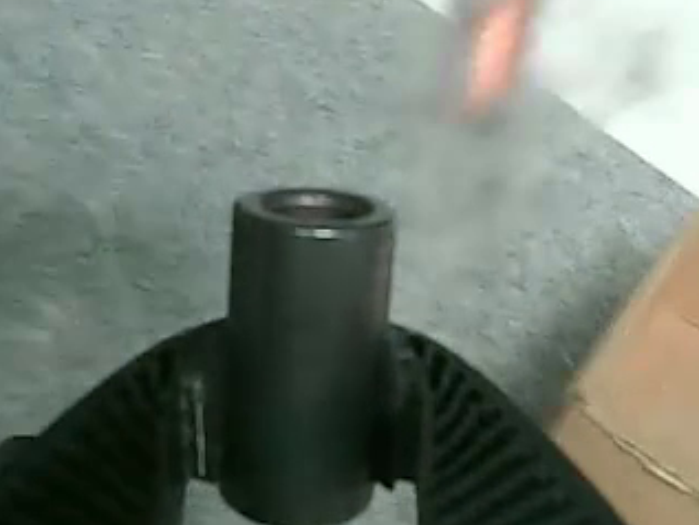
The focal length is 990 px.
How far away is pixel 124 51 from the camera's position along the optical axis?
447mm

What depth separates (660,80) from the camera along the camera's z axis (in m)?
0.51

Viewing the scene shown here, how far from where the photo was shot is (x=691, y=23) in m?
0.49

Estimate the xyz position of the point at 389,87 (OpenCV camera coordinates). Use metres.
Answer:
(0.020, -0.089, 0.499)

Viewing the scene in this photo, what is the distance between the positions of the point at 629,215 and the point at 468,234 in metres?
0.10

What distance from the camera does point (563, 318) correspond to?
1.271 feet

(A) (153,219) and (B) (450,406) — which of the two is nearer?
(B) (450,406)

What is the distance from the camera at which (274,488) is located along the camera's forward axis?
11.2 cm

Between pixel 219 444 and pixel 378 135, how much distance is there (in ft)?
1.16

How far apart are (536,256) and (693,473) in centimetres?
11.2

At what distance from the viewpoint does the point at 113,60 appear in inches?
17.27

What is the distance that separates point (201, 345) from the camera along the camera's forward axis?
117mm

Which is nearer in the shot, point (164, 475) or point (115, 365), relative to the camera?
point (164, 475)

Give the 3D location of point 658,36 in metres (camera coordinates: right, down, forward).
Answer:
(0.160, -0.117, 0.506)

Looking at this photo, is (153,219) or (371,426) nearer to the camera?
(371,426)

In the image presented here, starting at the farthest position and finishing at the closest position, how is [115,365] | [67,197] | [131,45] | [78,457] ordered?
[131,45]
[67,197]
[115,365]
[78,457]

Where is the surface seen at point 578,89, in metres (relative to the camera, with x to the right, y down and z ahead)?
(0.128, -0.096, 0.546)

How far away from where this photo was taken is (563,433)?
27.7 cm

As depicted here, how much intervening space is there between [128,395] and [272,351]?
0.052 ft

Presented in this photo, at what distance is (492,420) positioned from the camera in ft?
0.36

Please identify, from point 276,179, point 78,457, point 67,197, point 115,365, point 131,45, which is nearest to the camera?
point 78,457

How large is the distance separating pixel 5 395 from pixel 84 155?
0.404 feet

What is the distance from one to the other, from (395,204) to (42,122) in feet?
0.48
